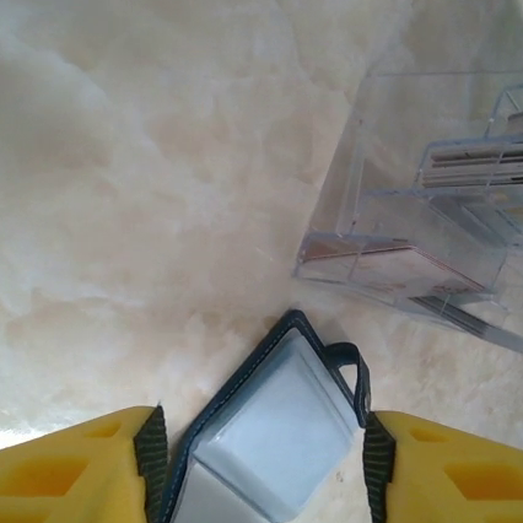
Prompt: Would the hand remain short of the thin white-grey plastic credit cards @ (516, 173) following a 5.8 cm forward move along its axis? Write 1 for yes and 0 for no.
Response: 1

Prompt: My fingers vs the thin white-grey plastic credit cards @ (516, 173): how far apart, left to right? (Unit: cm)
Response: right 9.0

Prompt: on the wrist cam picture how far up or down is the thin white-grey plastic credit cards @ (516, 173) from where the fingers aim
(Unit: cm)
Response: up 2.3

